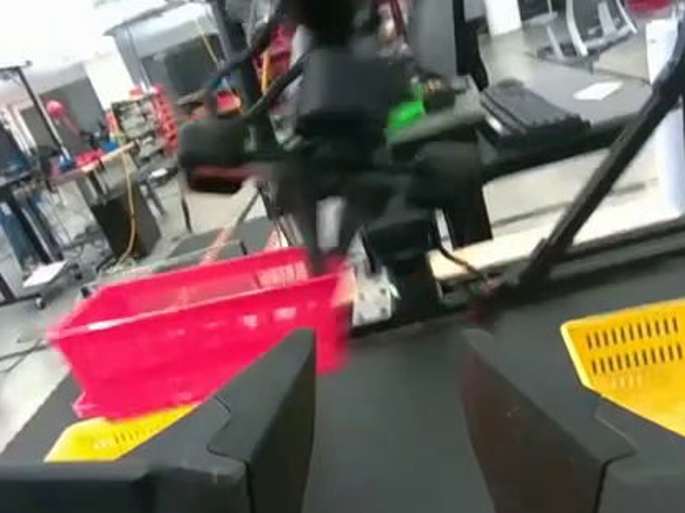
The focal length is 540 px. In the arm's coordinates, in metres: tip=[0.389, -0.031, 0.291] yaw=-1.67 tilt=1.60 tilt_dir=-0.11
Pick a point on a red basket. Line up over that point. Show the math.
Red basket: at (168, 332)
Spot straight below the gripper: below the image
Gap right in the image ≈ -0.133 m
Gap up in the image ≈ 0.187 m
Image right, in the arm's axes = (cos(yaw), sin(yaw)) = (cos(-1.67), sin(-1.67)) = (-0.099, -0.995)
Image up, in the arm's axes = (-sin(yaw), cos(yaw)) = (0.995, -0.099)
Move = gap right · image right + gap up · image up = -0.133 · (-0.099, -0.995) + 0.187 · (0.995, -0.099) = (0.199, 0.114) m
Target = tip + move = (0.389, -0.031) + (0.199, 0.114) = (0.588, 0.083) m
Length of the move = √(0.199² + 0.114²) = 0.229 m
Lined up already (within 0.02 m)? 0.229 ≥ 0.02, so no
